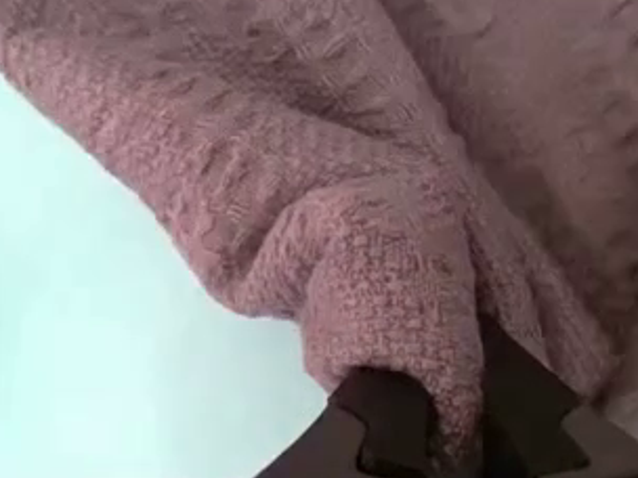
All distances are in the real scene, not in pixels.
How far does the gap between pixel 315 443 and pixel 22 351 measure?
17.8cm

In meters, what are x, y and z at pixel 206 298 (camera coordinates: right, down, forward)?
(-0.028, 0.015, 0.175)

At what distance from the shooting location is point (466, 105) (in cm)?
13.0

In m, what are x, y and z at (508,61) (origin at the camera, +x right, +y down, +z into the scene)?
(0.036, -0.034, 0.126)

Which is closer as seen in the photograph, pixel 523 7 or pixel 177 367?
pixel 523 7

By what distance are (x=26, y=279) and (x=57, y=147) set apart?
0.044 metres

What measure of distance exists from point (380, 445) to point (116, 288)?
0.464ft

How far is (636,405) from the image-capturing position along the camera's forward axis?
0.388ft

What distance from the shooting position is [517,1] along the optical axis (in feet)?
0.410

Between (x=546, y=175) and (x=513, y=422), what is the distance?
0.219 feet

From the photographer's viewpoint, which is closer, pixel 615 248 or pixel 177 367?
pixel 615 248

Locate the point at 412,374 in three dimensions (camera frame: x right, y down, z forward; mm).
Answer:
(11, 16, 81)

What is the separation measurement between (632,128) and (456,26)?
0.128 ft

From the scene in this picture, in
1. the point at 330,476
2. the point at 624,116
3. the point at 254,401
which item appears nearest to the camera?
the point at 330,476

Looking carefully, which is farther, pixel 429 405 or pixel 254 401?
pixel 254 401

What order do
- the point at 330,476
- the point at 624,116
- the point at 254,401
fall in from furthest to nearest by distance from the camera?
1. the point at 254,401
2. the point at 624,116
3. the point at 330,476

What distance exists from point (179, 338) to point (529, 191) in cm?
10.1

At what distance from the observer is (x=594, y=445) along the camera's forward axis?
0.064m

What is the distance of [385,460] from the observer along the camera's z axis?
0.062 meters

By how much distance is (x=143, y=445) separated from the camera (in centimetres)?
19.3

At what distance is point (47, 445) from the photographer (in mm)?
216

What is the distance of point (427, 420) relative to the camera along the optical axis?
7.1 cm

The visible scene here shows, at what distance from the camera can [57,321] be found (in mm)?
206
